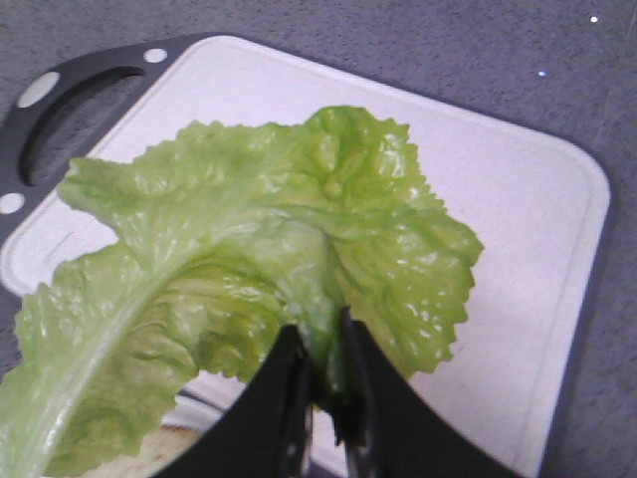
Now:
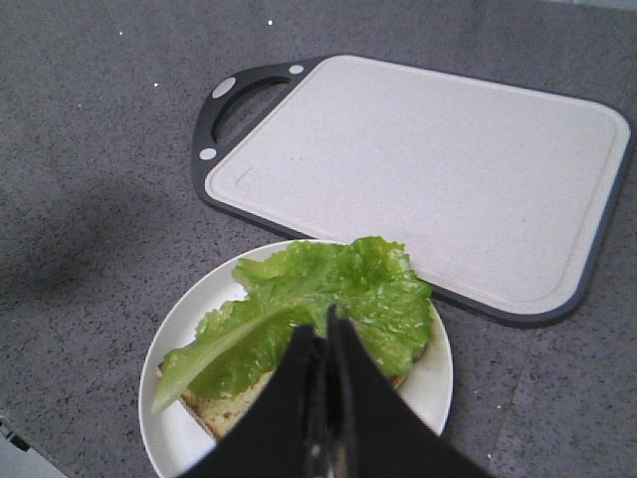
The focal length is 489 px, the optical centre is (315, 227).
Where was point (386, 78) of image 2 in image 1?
[286, 77]
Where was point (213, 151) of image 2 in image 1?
[17, 198]
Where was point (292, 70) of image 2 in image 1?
[153, 54]
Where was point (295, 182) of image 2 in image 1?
hidden
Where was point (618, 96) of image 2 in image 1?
[599, 124]
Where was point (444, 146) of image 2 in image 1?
hidden
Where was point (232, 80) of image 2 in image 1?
[56, 73]
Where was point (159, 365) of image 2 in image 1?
out of view
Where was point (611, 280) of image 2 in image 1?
[576, 464]
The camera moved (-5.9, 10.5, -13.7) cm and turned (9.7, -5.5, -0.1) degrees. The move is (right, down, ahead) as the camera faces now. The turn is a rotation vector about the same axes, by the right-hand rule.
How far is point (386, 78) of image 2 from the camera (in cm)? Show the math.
Same point in image 1: (286, 77)
Lens distortion: small
With the camera's turn undone = (286, 77) rotated by (-9.7, 5.5, 0.1) degrees = (333, 164)
Shift in y = 164 - 78 = 86 px
Pixels from centre = 164 - 227 = -63 px
Depth = (focal length * move down - pixels from centre * move ahead) / shift = (489 * 10.5 - (-63) * (-13.7)) / 86 = (5134.5 - 863.1) / 86 = 4271.4 / 86 = 49.7 cm
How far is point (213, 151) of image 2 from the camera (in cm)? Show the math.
Same point in image 1: (17, 198)
Lens distortion: small
With the camera's turn undone = (17, 198) rotated by (-9.7, 5.5, 0.1) degrees = (77, 280)
Shift in x = 77 - 213 = -136 px
Pixels from centre = 77 - 315 = -238 px
Depth = (focal length * move right - pixels from centre * move ahead) / shift = (489 * (-5.9) - (-238) * (-13.7)) / (-136) = (-2885.1 - 3260.6) / (-136) = -6145.7 / (-136) = 45.2 cm
